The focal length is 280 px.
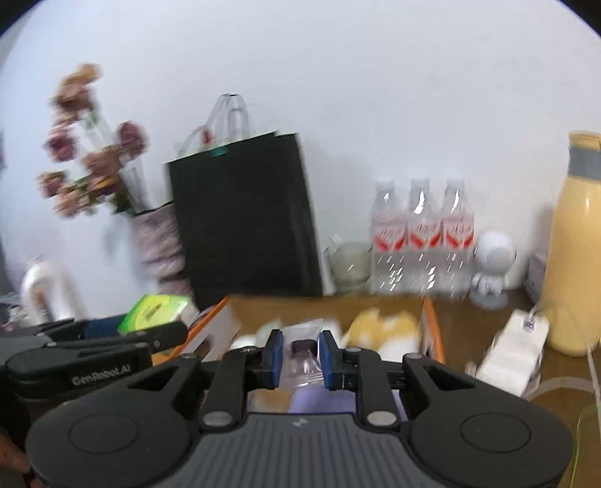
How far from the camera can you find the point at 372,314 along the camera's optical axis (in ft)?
1.268

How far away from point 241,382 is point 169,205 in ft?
1.831

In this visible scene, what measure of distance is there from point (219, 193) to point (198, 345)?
25.5 centimetres

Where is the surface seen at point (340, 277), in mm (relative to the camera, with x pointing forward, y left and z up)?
(521, -73, -14)

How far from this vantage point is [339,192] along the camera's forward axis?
19.88 inches

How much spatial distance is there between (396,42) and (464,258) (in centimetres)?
41.3

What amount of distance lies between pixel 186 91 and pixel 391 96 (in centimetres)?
43.9

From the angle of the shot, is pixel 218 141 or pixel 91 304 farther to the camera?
pixel 91 304

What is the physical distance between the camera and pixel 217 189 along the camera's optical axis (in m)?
0.456

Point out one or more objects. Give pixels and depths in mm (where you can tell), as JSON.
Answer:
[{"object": "tissue pack", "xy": [154, 307]}, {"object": "white charger", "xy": [515, 349], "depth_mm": 270}]

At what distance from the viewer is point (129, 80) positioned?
1.681 feet

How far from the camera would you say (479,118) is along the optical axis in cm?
36.7

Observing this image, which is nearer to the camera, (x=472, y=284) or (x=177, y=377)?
(x=177, y=377)

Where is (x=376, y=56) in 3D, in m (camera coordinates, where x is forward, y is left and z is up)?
(0.377, -0.135, 0.381)

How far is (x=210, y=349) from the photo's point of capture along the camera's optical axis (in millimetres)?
411

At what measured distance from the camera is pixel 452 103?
0.373 meters

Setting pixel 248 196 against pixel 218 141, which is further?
pixel 218 141

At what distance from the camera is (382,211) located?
1.527 feet
